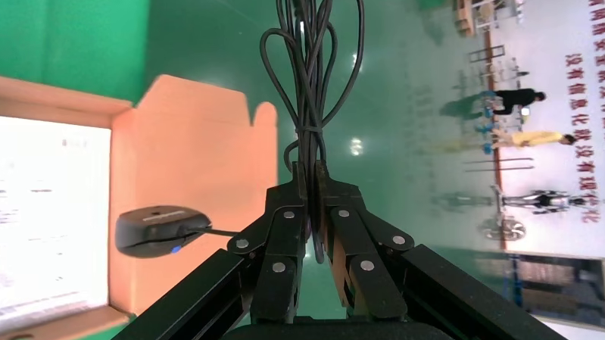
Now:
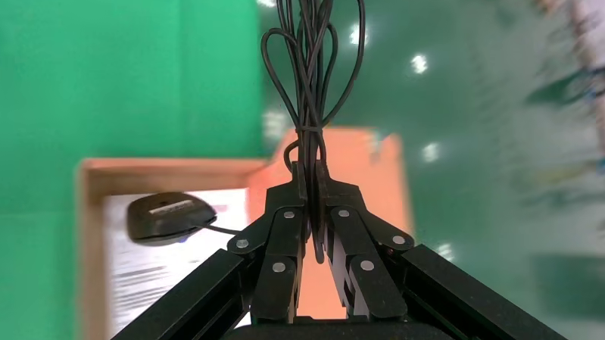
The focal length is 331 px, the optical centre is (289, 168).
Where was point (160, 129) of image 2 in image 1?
[16, 51]
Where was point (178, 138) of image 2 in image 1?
[38, 65]
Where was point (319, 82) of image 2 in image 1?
on the gripper
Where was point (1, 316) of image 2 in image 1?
out of view
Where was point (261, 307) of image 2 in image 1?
on the gripper
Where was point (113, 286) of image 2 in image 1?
out of view
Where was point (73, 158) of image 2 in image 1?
out of view
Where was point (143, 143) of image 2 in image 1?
out of view
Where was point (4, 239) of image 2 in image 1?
out of view
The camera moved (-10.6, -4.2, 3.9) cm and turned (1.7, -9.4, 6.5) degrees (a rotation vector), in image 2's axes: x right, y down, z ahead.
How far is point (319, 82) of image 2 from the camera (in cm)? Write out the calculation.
In image 1: it moves with the camera, so can't triangulate
Depth by eye: about 14.2 cm
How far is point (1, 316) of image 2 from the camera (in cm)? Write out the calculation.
In image 1: out of view, so can't triangulate
Depth by eye: about 25.9 cm
